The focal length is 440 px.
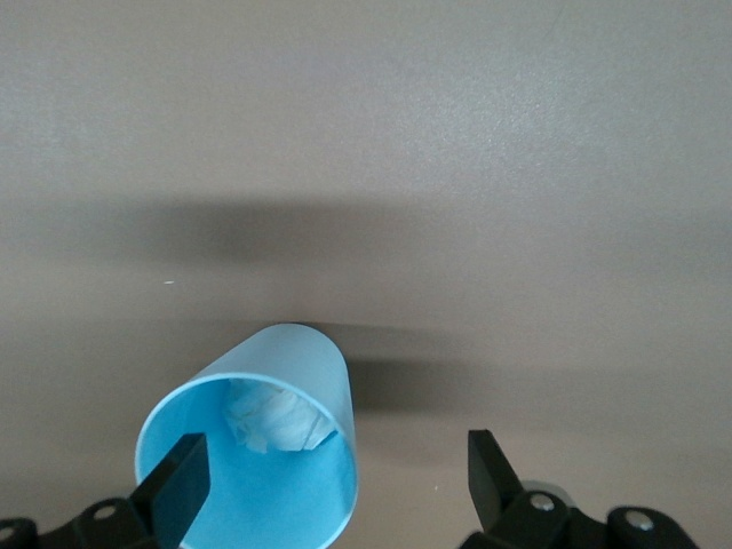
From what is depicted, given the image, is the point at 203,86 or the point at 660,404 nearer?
the point at 203,86

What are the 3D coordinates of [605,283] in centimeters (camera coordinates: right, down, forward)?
(11.4, 0.3, 21.3)

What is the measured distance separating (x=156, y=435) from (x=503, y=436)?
16.9 cm

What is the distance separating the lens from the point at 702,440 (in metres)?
0.229

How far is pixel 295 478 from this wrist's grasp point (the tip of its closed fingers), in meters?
0.044

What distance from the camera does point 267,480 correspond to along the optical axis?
19.1cm

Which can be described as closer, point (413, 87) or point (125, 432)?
point (413, 87)

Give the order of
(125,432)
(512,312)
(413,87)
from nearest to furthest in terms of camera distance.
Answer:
1. (413,87)
2. (512,312)
3. (125,432)

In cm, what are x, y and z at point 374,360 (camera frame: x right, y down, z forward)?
(0.3, 4.3, 22.6)

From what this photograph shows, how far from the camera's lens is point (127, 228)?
216 mm

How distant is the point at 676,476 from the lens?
0.770 ft

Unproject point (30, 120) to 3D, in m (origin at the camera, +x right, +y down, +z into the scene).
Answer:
(-0.159, -0.073, 0.206)

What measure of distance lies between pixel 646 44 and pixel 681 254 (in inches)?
3.79

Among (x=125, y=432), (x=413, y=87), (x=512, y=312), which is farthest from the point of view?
(x=125, y=432)

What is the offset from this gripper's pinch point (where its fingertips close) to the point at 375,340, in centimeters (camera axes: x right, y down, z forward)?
(1.4, -2.7, 6.0)

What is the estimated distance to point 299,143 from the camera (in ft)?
0.668

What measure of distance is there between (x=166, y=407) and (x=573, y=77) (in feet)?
0.690

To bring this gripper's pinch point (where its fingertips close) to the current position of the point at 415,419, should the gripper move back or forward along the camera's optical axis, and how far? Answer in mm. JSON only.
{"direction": "forward", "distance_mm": 69}

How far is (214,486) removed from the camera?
0.582 ft

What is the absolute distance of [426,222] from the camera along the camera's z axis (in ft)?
0.687

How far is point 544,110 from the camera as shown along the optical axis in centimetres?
19.6

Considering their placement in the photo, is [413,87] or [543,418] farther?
[543,418]

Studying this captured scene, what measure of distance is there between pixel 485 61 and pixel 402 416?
17.6 centimetres

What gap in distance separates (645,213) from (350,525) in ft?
0.739

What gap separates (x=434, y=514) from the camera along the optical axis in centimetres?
24.6

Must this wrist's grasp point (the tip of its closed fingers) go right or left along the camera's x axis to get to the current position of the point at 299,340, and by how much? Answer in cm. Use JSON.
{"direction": "left", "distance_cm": 2.0}

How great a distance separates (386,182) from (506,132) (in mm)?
58
